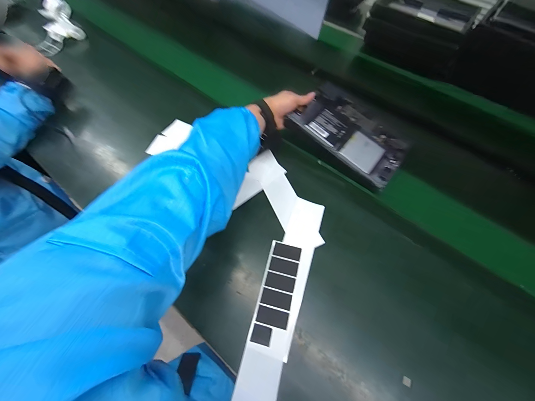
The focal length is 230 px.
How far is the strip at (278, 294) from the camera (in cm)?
37.8
